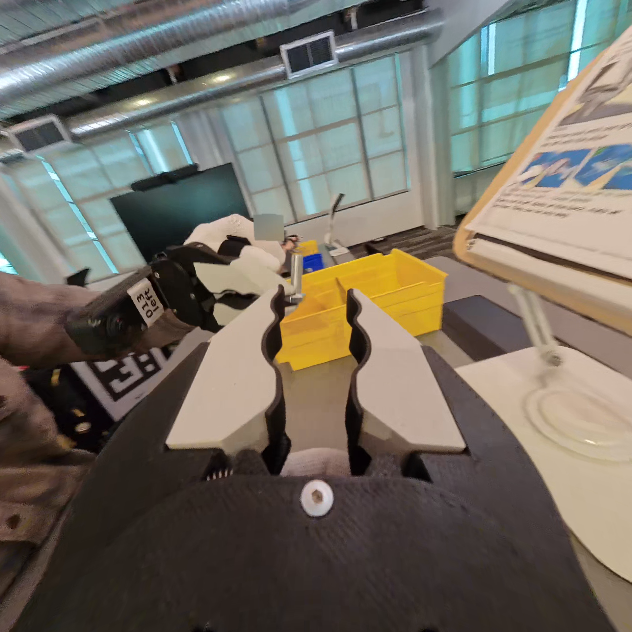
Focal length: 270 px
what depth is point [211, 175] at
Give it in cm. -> approx. 333 centimetres
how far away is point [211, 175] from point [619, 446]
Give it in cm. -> approx. 394 centimetres
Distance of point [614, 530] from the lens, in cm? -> approx. 19 centimetres
